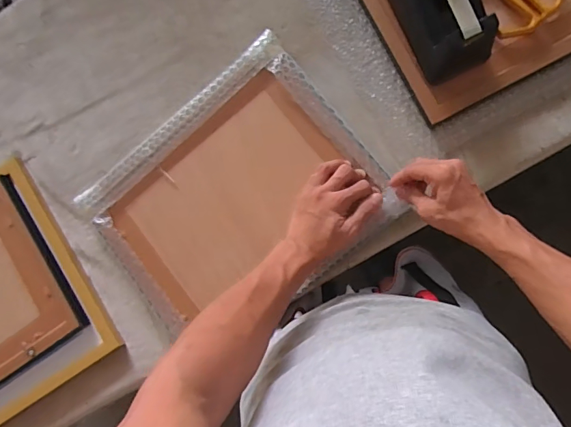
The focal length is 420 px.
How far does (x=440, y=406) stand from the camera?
9.40 inches

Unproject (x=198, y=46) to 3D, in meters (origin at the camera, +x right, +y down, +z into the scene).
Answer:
(-0.124, -0.238, 0.606)

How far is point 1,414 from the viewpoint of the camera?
636 millimetres

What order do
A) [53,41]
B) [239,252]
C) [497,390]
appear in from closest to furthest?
[497,390], [239,252], [53,41]

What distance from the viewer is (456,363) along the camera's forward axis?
31.0 centimetres

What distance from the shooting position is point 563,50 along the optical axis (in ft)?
1.685

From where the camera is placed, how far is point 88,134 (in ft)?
2.101

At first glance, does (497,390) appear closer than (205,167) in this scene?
Yes

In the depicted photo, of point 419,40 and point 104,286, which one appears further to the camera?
point 104,286

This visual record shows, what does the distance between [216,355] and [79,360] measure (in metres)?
0.379

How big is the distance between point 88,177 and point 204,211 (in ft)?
0.645

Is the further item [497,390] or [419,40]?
[419,40]

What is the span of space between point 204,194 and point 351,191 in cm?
20.9

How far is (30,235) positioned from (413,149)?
1.846ft

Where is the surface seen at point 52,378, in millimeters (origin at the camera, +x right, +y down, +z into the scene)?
(-338, 241, 612)

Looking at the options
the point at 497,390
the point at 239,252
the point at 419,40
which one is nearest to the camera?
the point at 497,390

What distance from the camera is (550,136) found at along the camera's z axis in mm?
522

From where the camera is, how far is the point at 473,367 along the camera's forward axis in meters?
0.318

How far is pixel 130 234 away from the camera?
59.5 cm

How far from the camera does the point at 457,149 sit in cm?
54.1

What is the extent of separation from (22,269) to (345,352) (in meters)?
0.517

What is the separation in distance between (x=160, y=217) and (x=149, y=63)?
0.225 m

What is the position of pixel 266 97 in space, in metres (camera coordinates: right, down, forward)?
(-0.025, -0.156, 0.569)
